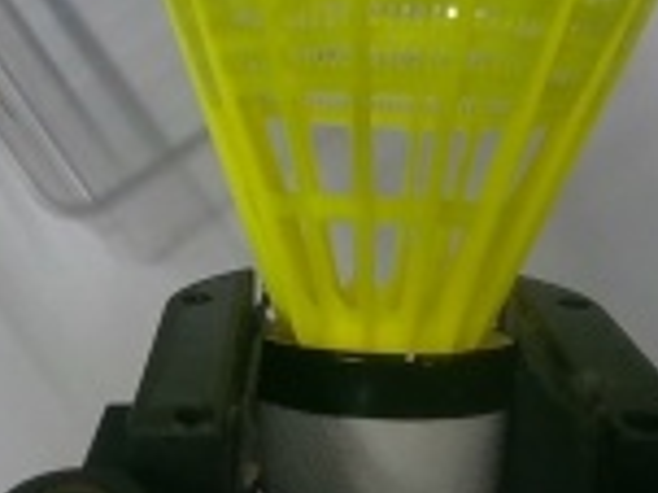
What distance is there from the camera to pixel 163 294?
0.261 m

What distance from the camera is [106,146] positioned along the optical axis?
0.875ft

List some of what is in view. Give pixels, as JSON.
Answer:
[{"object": "yellow plastic shuttlecock", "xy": [429, 45]}]

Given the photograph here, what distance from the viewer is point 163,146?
0.267 meters

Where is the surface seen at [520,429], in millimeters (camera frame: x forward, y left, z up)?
(87, -18, -17)

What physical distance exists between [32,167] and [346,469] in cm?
20.6

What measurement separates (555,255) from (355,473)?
7.62 inches

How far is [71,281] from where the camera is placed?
26.1 cm

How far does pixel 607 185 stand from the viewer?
0.884 ft

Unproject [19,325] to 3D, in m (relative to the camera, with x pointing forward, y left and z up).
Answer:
(0.259, 0.086, -0.022)

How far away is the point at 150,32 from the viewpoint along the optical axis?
272 mm

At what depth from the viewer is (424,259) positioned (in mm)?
72

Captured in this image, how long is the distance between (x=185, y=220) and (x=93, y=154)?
0.032 meters

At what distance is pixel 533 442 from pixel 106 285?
7.65 inches

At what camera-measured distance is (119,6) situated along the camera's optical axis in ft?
0.895
